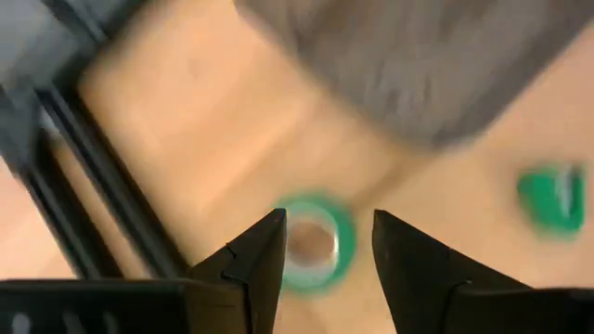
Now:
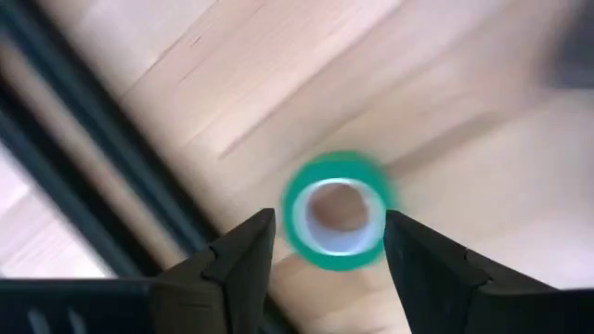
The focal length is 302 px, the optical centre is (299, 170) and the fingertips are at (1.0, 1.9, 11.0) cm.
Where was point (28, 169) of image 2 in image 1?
[54, 221]
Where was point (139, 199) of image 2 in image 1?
[132, 240]
